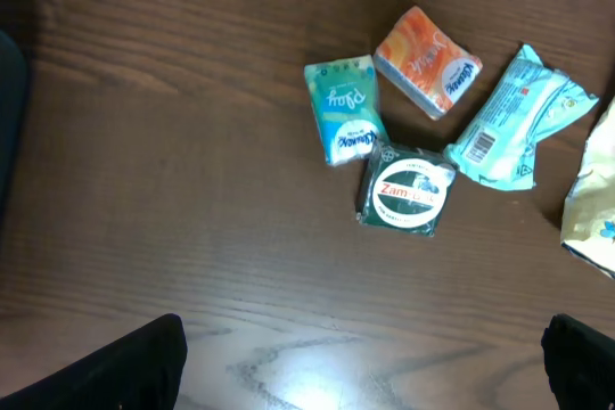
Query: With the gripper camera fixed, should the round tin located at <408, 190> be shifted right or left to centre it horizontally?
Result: Left
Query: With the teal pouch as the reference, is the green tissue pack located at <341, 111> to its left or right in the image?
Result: Left
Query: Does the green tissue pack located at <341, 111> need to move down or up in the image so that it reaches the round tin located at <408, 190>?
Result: Down
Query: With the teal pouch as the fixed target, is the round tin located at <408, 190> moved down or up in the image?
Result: Up
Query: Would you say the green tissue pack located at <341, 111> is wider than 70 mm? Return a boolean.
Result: False
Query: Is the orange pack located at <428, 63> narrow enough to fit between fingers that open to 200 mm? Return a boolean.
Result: True
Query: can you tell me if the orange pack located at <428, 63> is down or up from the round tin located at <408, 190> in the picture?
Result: Up
